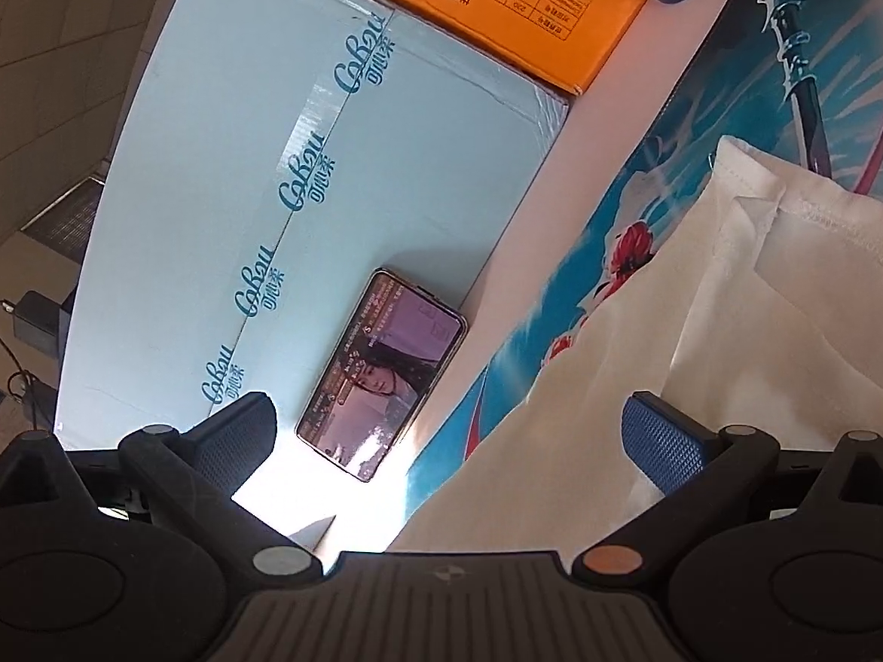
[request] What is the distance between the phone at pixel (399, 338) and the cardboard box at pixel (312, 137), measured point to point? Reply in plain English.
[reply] Just about 15.0 cm.
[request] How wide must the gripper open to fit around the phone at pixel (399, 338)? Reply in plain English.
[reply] Something like 7.5 cm.
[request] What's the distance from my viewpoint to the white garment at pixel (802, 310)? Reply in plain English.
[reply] About 12.7 cm from the camera.
